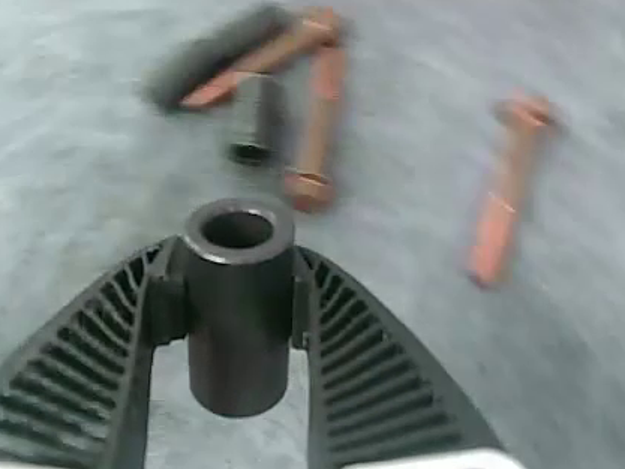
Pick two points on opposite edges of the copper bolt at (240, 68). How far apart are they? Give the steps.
True span ≈ 7.4 cm
Edges: (182, 100), (337, 18)
Span in the image = √((337 − 182)² + (100 − 18)²) = 175 px
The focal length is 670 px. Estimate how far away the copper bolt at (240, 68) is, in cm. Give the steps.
Distance from the camera = focal length × true span / span in the image = 670 × 7.4 / 175 = 28.3 cm
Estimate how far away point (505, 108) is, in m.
0.271
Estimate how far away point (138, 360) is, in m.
0.101
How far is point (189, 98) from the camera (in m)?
0.286
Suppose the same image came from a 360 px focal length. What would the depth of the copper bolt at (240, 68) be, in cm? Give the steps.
Distance from the camera = focal length × true span / span in the image = 360 × 7.4 / 175 = 15.2 cm
